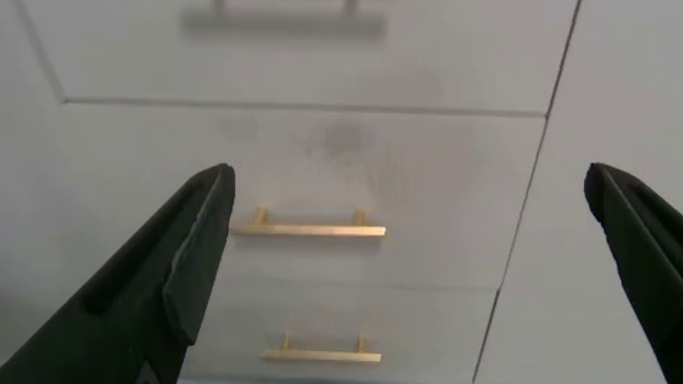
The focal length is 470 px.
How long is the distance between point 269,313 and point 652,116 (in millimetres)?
494

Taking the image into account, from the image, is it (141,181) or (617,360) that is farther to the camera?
(617,360)

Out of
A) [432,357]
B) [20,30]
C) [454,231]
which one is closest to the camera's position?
[20,30]

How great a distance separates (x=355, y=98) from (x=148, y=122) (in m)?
0.184

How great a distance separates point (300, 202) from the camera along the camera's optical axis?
0.486m

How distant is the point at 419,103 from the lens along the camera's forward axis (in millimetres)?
404

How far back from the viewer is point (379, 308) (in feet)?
2.005

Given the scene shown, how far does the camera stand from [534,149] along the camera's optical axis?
0.431 metres

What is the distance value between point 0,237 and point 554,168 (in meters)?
0.603

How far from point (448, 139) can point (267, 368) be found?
52.1 centimetres

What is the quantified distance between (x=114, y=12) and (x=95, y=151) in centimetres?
14.3

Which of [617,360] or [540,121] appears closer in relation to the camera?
[540,121]

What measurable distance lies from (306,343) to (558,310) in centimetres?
35.4

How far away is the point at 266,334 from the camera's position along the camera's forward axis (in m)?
0.670

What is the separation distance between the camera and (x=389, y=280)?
57.0 centimetres

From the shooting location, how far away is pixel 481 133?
0.422m

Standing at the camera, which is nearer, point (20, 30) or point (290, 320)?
point (20, 30)

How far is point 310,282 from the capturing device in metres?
0.571

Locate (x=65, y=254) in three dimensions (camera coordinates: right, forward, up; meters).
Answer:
(-0.315, 0.561, -0.071)

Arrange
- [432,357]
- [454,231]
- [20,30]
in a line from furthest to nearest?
[432,357] → [454,231] → [20,30]

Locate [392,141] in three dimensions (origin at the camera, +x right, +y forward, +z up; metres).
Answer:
(0.047, 0.431, 0.047)

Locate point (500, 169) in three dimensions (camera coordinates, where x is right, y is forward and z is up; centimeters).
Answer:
(15.5, 44.9, 2.2)

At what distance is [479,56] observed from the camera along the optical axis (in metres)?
0.373
